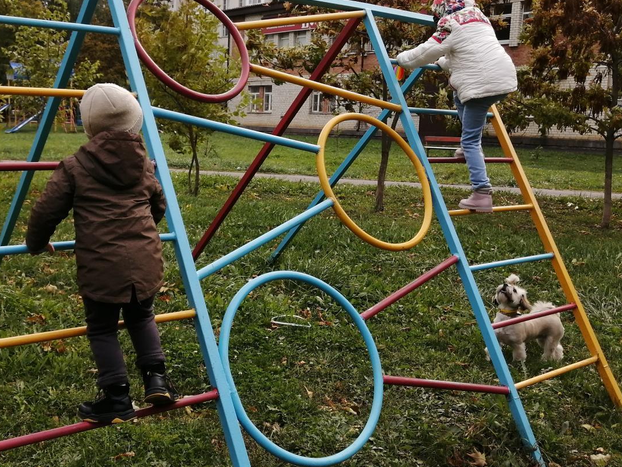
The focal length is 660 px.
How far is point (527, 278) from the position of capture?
18.5ft

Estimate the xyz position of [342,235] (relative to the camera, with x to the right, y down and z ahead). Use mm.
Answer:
(270, 17, 5979)

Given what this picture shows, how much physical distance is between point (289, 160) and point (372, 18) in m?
10.6

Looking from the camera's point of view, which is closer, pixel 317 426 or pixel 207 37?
pixel 317 426

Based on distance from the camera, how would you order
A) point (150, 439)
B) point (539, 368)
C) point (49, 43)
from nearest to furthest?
point (150, 439), point (539, 368), point (49, 43)

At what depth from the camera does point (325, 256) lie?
17.5 ft

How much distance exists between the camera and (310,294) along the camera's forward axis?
184 inches

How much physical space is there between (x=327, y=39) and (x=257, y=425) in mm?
6947

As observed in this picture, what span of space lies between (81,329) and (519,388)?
7.09 ft

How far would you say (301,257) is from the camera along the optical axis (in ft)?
17.3

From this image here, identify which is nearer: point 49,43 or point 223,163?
point 49,43

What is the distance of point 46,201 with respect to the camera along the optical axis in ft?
6.47

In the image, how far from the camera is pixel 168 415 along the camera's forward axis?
3.06m

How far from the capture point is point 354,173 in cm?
1158

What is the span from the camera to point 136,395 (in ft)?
10.1

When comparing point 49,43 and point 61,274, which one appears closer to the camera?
point 61,274

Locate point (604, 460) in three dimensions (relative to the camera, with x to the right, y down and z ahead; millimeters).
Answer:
(1301, 1013, 3114)

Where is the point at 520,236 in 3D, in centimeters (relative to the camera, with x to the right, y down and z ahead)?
(203, 2, 670)

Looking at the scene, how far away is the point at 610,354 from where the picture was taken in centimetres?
428

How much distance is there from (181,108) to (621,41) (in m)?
5.00

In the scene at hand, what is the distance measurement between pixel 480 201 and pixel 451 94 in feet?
17.5

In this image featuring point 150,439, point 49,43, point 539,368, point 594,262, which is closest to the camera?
point 150,439

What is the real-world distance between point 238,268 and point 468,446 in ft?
7.65
